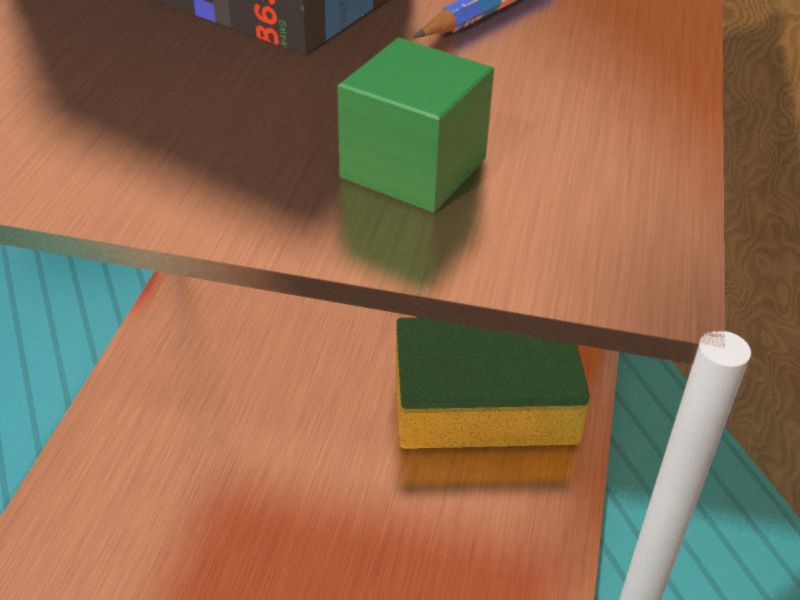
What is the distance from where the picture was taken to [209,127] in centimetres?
27.6

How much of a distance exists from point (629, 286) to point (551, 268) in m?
0.018

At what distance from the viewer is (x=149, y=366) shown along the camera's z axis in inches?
20.98

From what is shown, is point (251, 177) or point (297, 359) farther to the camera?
point (297, 359)

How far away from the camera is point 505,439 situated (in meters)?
0.492

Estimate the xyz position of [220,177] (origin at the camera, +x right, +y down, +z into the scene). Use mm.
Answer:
(-46, -31, 259)

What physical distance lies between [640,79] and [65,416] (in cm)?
33.9

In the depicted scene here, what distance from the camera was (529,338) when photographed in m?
0.503

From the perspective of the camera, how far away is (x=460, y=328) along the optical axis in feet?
1.663

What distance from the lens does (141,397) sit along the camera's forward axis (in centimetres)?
51.7

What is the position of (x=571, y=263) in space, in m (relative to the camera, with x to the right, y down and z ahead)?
(0.040, -0.009, 0.237)

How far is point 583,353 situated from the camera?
546 mm

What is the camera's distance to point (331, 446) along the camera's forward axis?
1.627 feet

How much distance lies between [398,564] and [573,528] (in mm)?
83

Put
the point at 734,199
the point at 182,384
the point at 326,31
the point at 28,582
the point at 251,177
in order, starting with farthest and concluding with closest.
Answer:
1. the point at 734,199
2. the point at 182,384
3. the point at 28,582
4. the point at 326,31
5. the point at 251,177

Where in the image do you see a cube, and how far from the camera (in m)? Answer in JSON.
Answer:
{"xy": [414, 122], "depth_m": 0.235}

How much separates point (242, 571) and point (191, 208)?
24.1 centimetres

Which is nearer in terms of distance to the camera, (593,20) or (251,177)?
(251,177)
